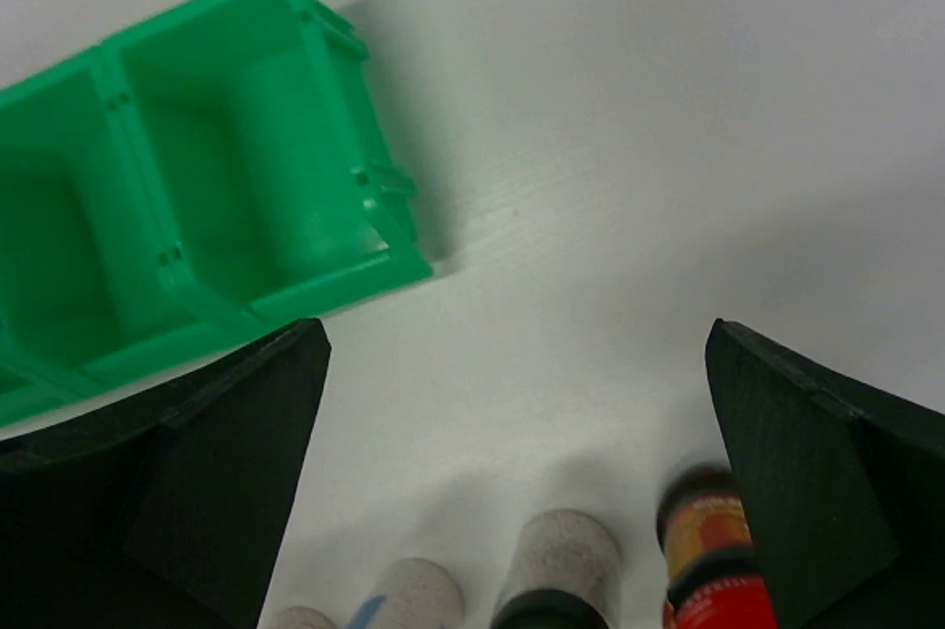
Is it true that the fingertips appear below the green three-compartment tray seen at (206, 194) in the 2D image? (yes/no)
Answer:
yes
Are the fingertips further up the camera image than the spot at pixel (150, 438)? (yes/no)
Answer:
yes
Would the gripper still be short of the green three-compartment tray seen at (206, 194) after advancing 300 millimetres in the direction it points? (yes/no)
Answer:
no
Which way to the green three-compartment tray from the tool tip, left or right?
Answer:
left
